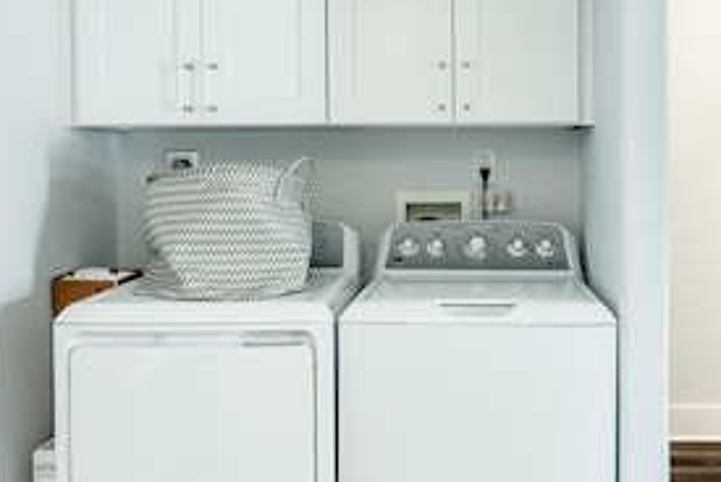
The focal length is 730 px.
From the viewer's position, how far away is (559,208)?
254 centimetres

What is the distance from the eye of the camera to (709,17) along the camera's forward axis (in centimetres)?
296

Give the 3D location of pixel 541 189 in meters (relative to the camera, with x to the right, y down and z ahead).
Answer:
(0.66, -0.19, 2.55)

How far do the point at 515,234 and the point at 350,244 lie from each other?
543 mm

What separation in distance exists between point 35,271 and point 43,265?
4 cm

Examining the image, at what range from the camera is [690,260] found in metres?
3.09

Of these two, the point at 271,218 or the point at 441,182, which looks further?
the point at 441,182

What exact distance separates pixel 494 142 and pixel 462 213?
11.0 inches

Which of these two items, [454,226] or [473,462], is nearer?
[473,462]

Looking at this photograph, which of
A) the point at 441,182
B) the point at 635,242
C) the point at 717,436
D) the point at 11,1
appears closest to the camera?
the point at 635,242

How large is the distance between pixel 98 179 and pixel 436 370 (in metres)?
1.45

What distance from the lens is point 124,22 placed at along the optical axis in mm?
2329

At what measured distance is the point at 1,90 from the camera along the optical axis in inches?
81.6

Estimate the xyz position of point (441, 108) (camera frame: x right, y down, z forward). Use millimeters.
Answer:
(265, -419, 2234)

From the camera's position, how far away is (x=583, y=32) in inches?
83.9

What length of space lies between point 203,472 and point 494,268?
3.43 ft

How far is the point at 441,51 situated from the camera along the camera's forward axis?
2203 mm

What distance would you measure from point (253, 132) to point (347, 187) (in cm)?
39

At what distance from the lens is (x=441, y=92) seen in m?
2.23

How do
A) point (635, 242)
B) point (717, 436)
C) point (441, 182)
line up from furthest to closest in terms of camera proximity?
1. point (717, 436)
2. point (441, 182)
3. point (635, 242)

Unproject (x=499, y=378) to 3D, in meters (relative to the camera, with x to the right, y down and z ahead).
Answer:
(0.35, 0.33, 1.76)

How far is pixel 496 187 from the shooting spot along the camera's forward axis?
257 cm

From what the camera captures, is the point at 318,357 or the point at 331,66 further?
the point at 331,66
